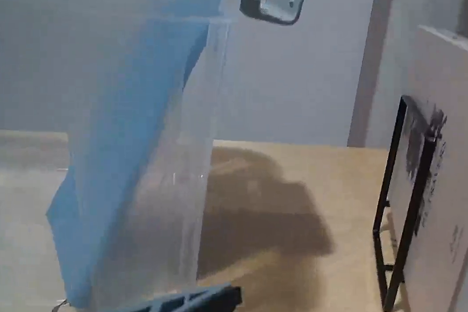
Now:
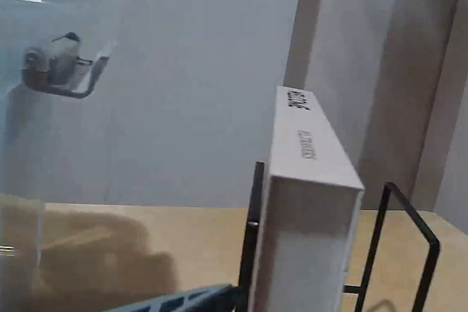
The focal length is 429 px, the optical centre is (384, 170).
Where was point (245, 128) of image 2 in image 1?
[330, 79]
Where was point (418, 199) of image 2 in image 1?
out of view
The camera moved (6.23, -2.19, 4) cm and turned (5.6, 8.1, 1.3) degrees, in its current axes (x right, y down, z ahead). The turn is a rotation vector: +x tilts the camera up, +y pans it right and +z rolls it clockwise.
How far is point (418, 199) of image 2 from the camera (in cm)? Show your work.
Match in image 1: out of view, so can't triangulate
Estimated depth ≈ 203.2 cm
